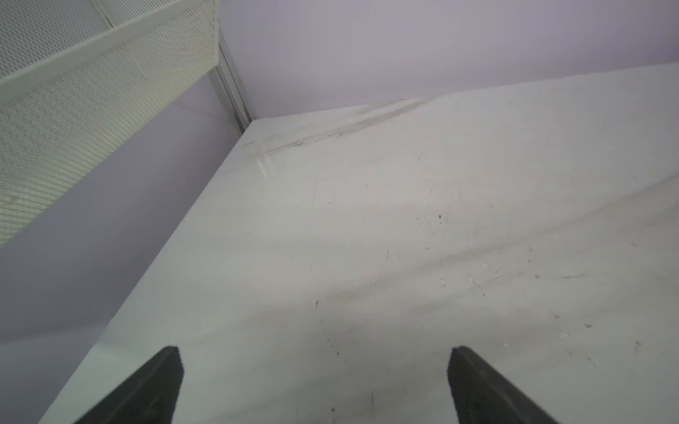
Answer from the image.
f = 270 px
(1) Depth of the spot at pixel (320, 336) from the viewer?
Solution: Approximately 20.0 cm.
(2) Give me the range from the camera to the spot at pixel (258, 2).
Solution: Approximately 38.5 cm.
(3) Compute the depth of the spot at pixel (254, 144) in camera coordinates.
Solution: Approximately 42.3 cm.
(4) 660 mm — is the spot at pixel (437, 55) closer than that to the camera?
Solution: Yes.
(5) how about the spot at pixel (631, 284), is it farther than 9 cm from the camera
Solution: Yes.
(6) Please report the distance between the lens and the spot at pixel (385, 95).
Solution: Approximately 43.3 cm.
